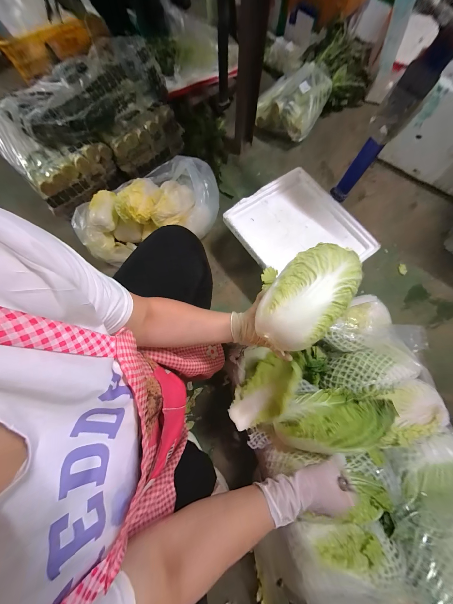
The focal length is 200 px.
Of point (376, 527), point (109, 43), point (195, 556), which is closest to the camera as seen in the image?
point (195, 556)

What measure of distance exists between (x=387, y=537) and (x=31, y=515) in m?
0.643

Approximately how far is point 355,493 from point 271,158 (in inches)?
51.02

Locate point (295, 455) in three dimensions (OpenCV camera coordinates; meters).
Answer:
(0.166, 0.367, 0.472)

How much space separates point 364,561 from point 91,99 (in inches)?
59.88

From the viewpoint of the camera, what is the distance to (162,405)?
0.350 metres

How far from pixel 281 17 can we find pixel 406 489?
212.0 cm

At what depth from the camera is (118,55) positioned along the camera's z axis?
77.2 cm

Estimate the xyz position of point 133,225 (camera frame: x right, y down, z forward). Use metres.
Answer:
(-0.355, -0.294, 0.753)

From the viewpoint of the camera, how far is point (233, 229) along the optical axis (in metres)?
0.743

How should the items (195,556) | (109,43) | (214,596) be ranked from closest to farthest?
(195,556), (214,596), (109,43)

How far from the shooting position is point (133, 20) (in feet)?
3.491

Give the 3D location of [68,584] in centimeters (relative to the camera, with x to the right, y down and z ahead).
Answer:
(-12.3, 22.0, 15.3)

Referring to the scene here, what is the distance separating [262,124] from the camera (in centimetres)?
101.8

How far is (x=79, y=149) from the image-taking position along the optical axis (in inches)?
29.60

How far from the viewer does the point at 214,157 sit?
99.8cm

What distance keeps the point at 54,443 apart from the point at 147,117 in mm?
1135

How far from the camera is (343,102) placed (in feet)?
3.538

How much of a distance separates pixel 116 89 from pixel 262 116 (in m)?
0.661

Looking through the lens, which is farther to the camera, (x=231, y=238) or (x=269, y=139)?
(x=269, y=139)

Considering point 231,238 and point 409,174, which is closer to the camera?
point 231,238

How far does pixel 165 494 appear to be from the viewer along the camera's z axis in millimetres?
404

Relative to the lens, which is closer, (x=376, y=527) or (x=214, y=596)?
(x=376, y=527)
